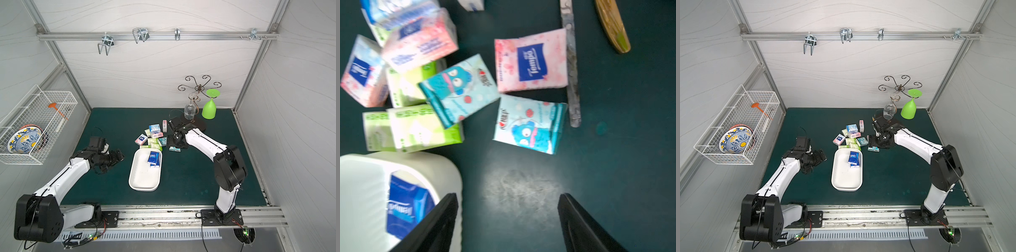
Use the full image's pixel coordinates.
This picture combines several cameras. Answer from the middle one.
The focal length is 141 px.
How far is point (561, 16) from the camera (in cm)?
16.1
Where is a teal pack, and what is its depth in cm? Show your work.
Pixel: (530, 124)
Opposite edges: (497, 118), (560, 129)
Apparent size = √((560 − 497)² + (129 − 118)²) = 64 px
Actual size ≈ 6.9 cm
Distance from the camera = focal length × actual size ÷ apparent size = 141 × 6.9 ÷ 64 = 15.2 cm
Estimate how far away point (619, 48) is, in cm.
15.3
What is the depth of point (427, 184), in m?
0.146
